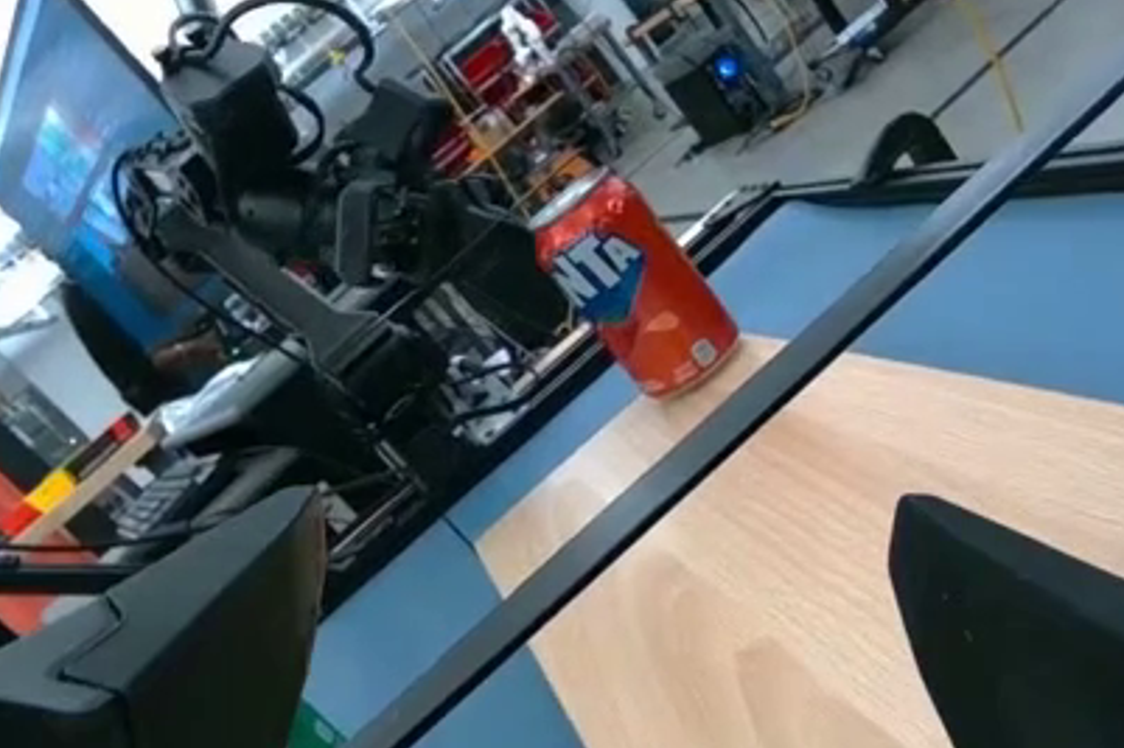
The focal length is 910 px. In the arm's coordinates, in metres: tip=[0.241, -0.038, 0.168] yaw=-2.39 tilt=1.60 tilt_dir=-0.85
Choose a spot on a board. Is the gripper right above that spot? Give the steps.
Board: at (817, 584)
Spot straight below the gripper: below the image
Gap right in the image ≈ -0.004 m
Gap up in the image ≈ 0.148 m
Image right, in the arm's axes = (cos(yaw), sin(yaw)) = (cos(-2.39), sin(-2.39)) = (-0.731, -0.683)
Image up, in the arm's axes = (-sin(yaw), cos(yaw)) = (0.683, -0.731)
Move = gap right × image right + gap up × image up = -0.004 × (-0.731, -0.683) + 0.148 × (0.683, -0.731) = (0.104, -0.105) m
New position = tip + move = (0.241, -0.038) + (0.104, -0.105) = (0.345, -0.143) m
Distance to move = √(0.104² + (-0.105)²) = 0.148 m
Lined up (within 0.02 m)? 0.148 ≥ 0.02, so no
